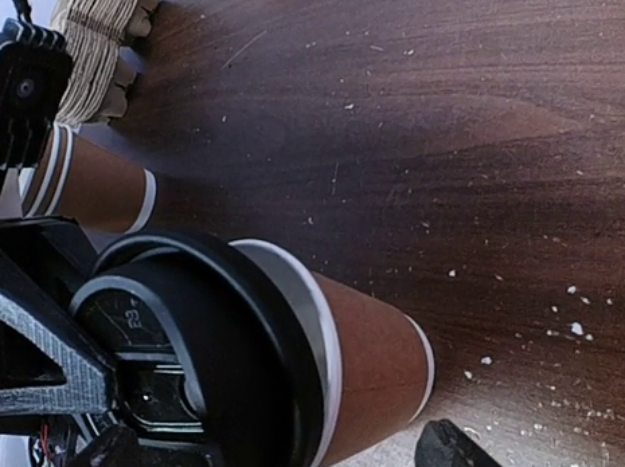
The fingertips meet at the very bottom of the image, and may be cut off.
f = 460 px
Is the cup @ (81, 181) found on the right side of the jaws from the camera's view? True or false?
False
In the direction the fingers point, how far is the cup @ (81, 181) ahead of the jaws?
0.253 m
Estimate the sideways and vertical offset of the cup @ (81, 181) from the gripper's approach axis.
Left 0.150 m, down 0.029 m
